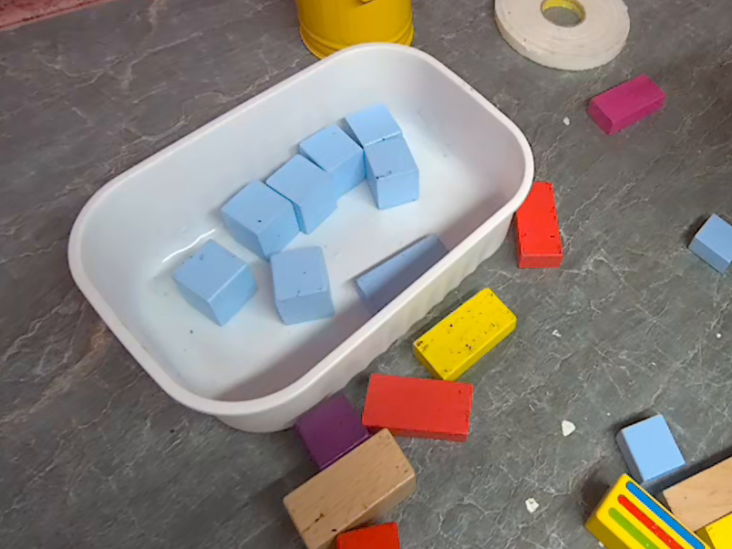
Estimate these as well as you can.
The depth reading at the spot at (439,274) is 34.1 cm.
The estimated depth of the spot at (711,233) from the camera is 39.4 cm.
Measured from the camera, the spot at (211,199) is 42.8 cm away.
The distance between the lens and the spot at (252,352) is 39.7 cm.
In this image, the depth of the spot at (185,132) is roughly 49.1 cm.
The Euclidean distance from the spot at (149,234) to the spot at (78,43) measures 21.2 cm.
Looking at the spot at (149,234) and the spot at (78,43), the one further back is the spot at (78,43).
